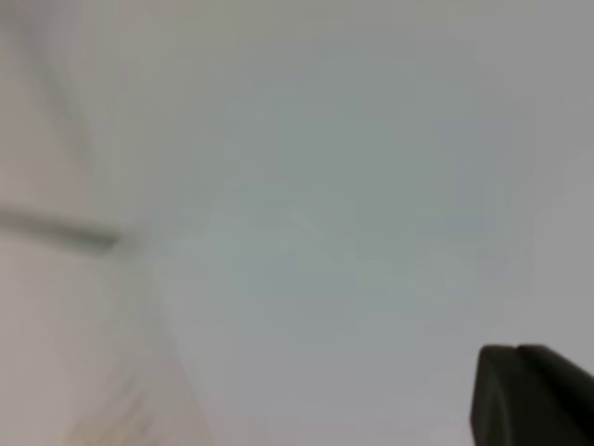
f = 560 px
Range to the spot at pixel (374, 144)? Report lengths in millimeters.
578 mm
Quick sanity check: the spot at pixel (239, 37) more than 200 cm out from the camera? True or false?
false
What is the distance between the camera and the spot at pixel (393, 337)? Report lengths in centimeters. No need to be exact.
55 cm
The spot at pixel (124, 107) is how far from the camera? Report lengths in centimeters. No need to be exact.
83 cm
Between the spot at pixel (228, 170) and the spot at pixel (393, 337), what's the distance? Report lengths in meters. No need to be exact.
0.29 m
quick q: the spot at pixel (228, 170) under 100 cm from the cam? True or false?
true
